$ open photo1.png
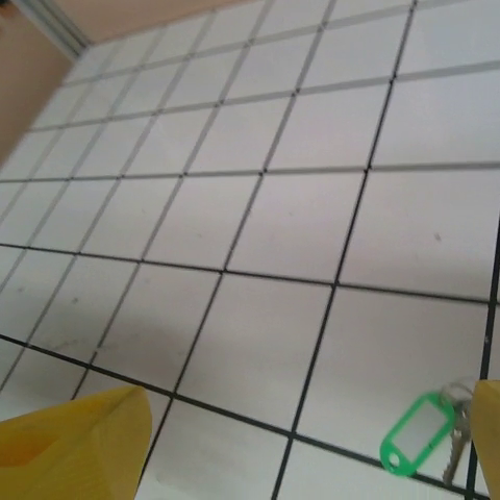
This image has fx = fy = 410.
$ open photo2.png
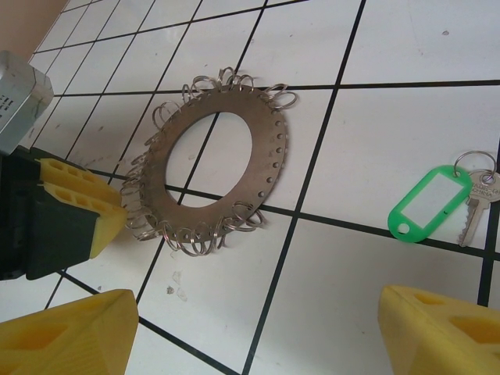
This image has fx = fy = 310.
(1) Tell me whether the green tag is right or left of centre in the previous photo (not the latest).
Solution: right
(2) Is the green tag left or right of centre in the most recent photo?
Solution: right
